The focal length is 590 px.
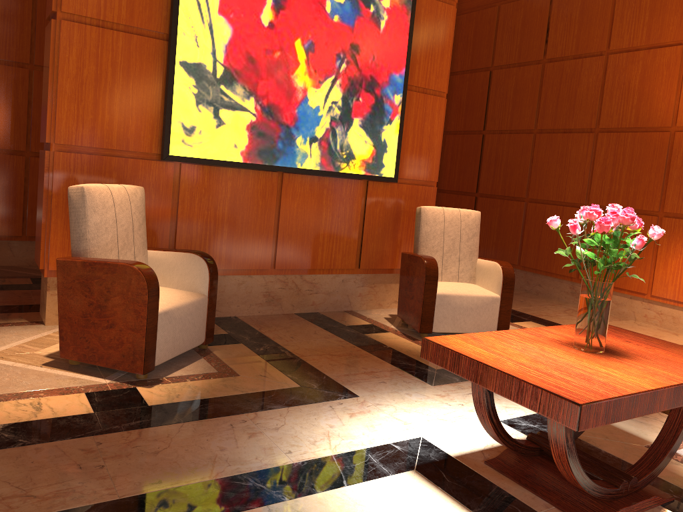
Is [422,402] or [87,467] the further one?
[422,402]

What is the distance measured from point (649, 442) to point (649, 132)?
149 inches

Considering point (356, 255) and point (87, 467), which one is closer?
point (87, 467)

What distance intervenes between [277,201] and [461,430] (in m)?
2.37

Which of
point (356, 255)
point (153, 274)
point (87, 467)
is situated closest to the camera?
point (87, 467)

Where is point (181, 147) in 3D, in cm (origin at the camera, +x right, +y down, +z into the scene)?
(-109, -58, 403)

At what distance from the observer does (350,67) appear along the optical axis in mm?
4656

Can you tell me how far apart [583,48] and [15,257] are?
6.17 meters

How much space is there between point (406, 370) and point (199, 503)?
72.6 inches

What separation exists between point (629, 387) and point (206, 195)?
308 centimetres

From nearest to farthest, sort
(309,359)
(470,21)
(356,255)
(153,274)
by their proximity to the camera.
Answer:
(153,274) < (309,359) < (356,255) < (470,21)

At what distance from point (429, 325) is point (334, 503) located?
242 cm

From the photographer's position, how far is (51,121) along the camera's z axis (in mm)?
3674

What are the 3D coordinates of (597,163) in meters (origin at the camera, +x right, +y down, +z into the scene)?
(2.68, -0.72, 6.17)

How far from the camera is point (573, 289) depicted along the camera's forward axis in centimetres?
644

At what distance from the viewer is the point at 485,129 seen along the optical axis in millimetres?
7543

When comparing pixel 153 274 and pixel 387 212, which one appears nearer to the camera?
pixel 153 274

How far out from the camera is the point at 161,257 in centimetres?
362

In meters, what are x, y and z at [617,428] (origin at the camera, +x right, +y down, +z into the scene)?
(1.40, 1.00, 3.00)

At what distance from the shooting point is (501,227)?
7.26m

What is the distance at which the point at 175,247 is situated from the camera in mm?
4162

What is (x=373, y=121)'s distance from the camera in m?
4.84

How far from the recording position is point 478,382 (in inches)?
81.9
